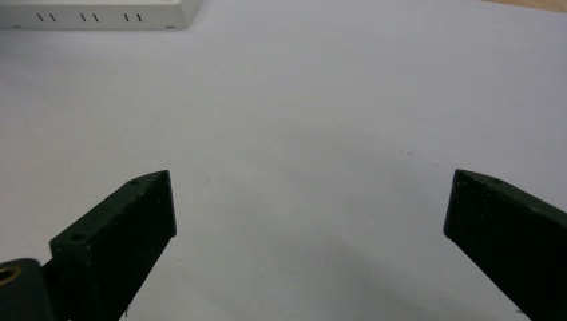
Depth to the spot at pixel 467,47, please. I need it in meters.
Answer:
About 0.238 m.
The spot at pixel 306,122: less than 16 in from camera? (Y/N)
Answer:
Y.
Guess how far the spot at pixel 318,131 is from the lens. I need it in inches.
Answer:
About 7.3 in.
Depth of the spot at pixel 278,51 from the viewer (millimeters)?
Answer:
About 245 mm.
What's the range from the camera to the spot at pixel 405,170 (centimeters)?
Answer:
About 16.3 cm.
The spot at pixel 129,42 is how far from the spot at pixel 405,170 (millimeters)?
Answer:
About 262 mm.
